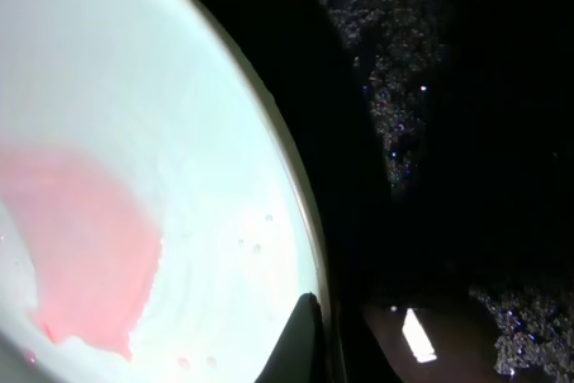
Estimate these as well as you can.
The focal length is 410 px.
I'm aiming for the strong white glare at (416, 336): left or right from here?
right
